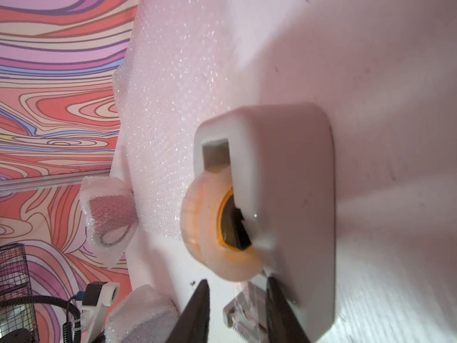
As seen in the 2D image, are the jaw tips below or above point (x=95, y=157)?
Below
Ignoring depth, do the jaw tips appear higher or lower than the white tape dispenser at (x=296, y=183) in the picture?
Lower
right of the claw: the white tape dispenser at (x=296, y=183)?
Yes
